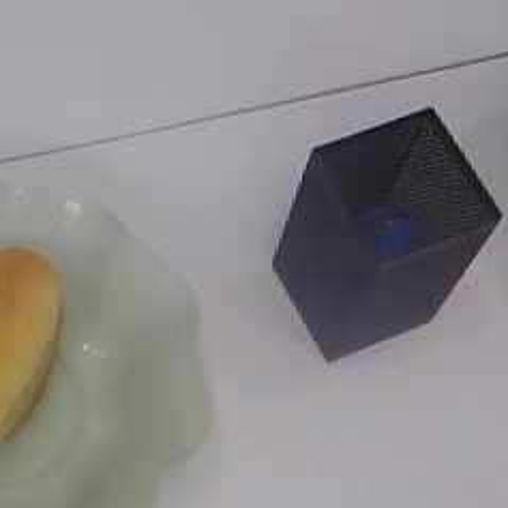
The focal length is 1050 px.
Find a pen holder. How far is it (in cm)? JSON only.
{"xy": [391, 219], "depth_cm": 58.2}
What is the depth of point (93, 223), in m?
0.555
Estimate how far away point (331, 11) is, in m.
0.693
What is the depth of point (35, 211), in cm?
55.6
